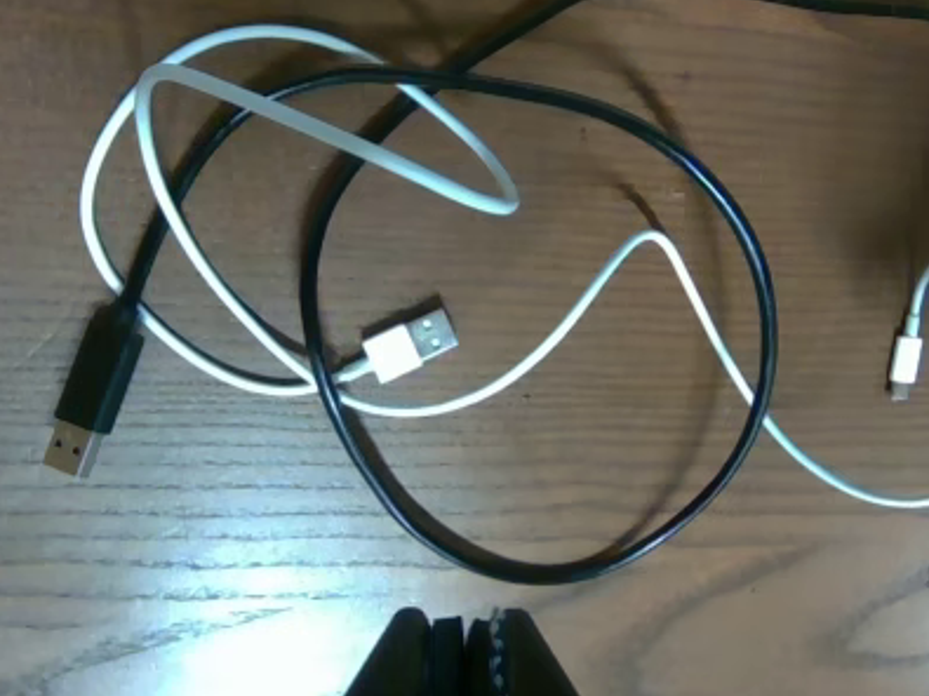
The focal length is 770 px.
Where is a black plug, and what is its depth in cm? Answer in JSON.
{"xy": [107, 358], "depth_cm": 19.5}
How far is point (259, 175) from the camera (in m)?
0.20
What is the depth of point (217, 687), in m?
0.23
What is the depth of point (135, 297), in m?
0.20
